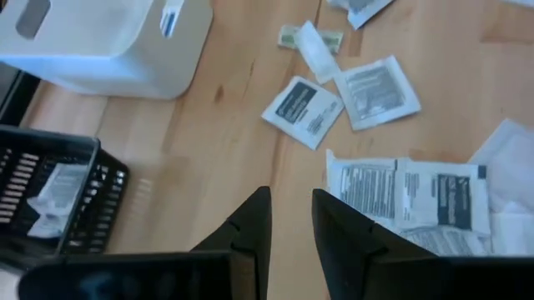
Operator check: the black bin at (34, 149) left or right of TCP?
Left, no doubt.
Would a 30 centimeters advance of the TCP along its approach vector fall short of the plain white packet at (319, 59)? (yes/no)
no
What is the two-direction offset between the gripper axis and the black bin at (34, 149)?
Move the gripper 26.5 centimeters left and 4.1 centimeters down.
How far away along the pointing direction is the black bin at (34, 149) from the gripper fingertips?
That'd be 17.6 centimeters.
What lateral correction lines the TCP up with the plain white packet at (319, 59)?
3.5 centimeters right, approximately.
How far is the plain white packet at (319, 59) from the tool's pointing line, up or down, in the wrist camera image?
5.1 centimeters up.
